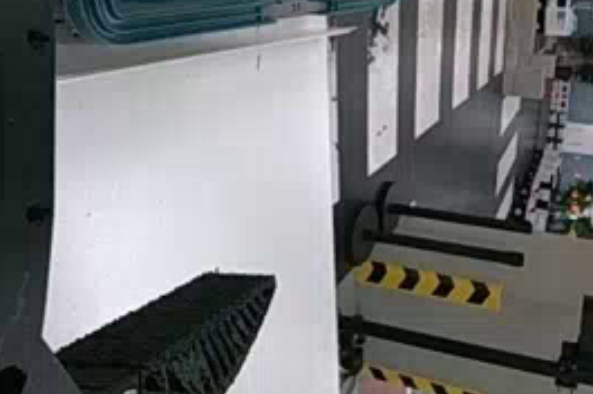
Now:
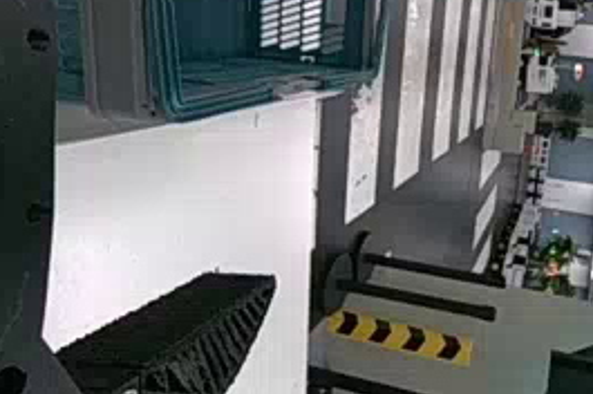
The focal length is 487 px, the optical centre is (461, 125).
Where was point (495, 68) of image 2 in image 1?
[513, 11]
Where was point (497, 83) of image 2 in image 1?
[515, 28]
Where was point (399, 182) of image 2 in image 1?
[420, 132]
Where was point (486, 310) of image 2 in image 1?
[514, 256]
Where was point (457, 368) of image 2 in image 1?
[488, 313]
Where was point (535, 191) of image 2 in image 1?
[556, 136]
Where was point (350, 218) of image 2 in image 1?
[372, 169]
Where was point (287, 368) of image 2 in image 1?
[316, 330]
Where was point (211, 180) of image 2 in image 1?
[210, 133]
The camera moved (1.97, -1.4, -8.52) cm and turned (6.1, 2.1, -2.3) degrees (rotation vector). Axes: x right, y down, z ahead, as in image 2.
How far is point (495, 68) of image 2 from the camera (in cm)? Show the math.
In image 1: (513, 11)
Lens distortion: small
With the camera's turn undone = (513, 11) rotated by (-6.1, -2.1, 2.3) degrees = (498, 67)
Disparity in x = 498 - 495 = 3 px, too small to triangulate
Depth ~ 696.7 cm
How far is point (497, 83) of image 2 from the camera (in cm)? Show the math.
In image 1: (515, 28)
Lens distortion: small
With the camera's turn undone = (515, 28) rotated by (-6.1, -2.1, 2.3) degrees = (499, 83)
Disparity in x = 499 - 497 = 2 px, too small to triangulate
Depth ~ 706.2 cm
